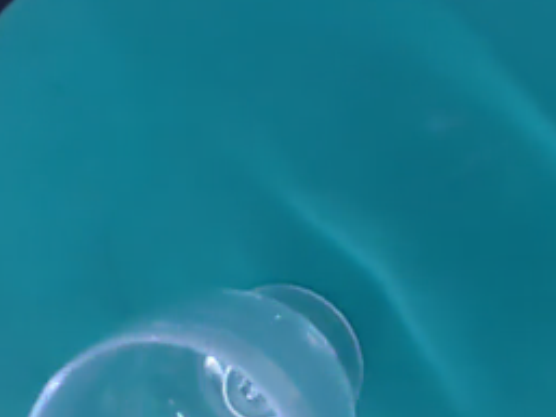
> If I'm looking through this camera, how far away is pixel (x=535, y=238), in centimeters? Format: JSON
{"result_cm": 36.3}
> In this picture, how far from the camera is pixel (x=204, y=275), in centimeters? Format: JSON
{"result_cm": 39.9}
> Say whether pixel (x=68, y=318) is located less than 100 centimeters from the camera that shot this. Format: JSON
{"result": true}
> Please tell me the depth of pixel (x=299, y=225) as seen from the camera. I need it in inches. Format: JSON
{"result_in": 15.2}
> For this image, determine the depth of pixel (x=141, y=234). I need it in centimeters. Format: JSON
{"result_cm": 40.5}
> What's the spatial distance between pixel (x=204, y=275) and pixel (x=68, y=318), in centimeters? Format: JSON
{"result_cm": 6.4}
